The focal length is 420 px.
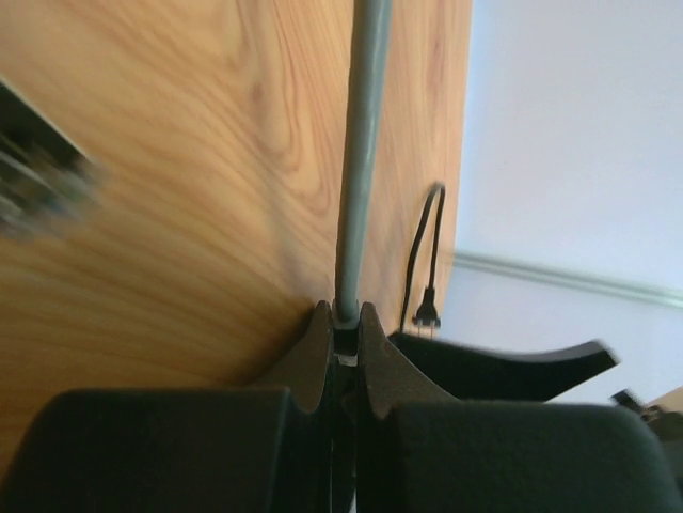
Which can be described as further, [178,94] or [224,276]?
[224,276]

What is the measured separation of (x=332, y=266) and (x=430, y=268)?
343mm

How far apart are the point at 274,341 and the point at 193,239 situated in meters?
0.052

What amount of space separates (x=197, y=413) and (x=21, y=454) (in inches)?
0.51

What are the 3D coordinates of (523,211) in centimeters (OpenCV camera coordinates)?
(29.3, -8.1, 69.6)

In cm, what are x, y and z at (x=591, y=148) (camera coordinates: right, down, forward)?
(31.0, -14.2, 52.7)

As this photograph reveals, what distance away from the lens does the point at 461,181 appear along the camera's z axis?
2.189 feet

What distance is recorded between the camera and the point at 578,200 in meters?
0.626

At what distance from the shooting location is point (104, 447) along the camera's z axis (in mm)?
31

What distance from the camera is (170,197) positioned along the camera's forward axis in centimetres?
6.9

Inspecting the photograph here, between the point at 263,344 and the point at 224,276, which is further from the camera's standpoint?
the point at 263,344

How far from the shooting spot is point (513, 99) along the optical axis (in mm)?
494

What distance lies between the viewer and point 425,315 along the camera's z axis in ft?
1.372

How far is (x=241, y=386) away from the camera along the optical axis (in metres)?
0.108

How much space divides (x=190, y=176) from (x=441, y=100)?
29.2 centimetres

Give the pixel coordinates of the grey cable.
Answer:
(363, 160)

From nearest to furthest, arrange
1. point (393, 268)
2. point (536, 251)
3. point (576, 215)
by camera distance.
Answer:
point (393, 268) < point (576, 215) < point (536, 251)

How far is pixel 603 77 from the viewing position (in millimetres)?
431
